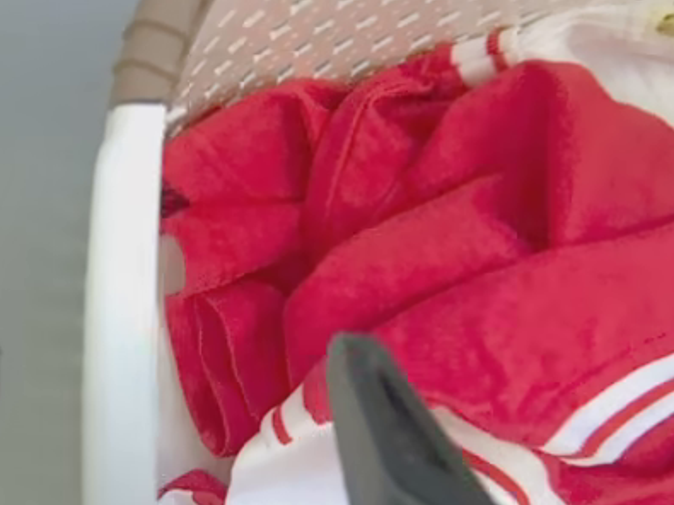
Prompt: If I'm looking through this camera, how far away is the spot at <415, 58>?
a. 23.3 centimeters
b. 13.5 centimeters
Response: a

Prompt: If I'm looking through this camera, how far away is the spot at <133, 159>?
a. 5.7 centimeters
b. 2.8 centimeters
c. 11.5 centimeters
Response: c

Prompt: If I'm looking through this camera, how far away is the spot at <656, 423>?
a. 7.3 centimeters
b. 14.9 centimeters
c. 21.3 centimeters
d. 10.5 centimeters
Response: c

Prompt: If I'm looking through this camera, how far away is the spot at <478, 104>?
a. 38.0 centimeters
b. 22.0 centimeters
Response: b

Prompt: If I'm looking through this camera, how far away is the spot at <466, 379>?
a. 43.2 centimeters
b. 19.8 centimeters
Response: b

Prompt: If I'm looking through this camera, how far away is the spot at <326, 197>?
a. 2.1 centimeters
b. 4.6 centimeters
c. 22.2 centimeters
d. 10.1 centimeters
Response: c

